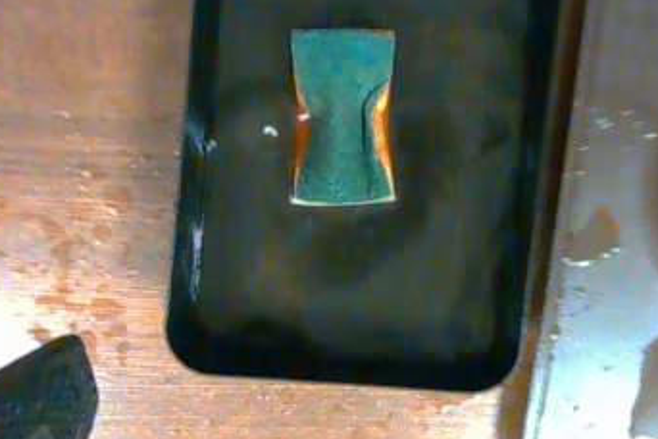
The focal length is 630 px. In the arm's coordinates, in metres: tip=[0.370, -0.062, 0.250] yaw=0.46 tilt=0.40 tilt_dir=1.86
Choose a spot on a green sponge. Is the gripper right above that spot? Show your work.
Green sponge: at (341, 56)
Going straight down, the gripper lands at: (372, 181)
Error right in the image ≈ -0.017 m
Error up in the image ≈ 0.067 m
Image right, in the arm's axes = (cos(yaw), sin(yaw)) = (cos(0.46), sin(0.46)) = (0.896, 0.444)
Image up, in the arm's axes = (-sin(yaw), cos(yaw)) = (-0.444, 0.896)
Move = error right × image right + error up × image up = -0.017 × (0.896, 0.444) + 0.067 × (-0.444, 0.896) = (-0.045, 0.052) m
Goal = tip + move = (0.370, -0.062) + (-0.045, 0.052) = (0.325, -0.010) m
Length of the move = √((-0.045)² + 0.052²) = 0.069 m
Lined up (within 0.02 m)? 0.069 ≥ 0.02, so no
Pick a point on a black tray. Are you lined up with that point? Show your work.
Black tray: at (354, 295)
Going straight down, the gripper lands at: (372, 181)
Error right in the image ≈ -0.009 m
Error up in the image ≈ -0.070 m
Image right, in the arm's axes = (cos(yaw), sin(yaw)) = (cos(0.46), sin(0.46)) = (0.896, 0.444)
Image up, in the arm's axes = (-sin(yaw), cos(yaw)) = (-0.444, 0.896)
Move = error right × image right + error up × image up = -0.009 × (0.896, 0.444) + (-0.070) × (-0.444, 0.896) = (0.023, -0.067) m
Goal = tip + move = (0.370, -0.062) + (0.023, -0.067) = (0.393, -0.129) m
Length of the move = √(0.023² + (-0.067)²) = 0.071 m
Lined up (within 0.02 m)? 0.071 ≥ 0.02, so no
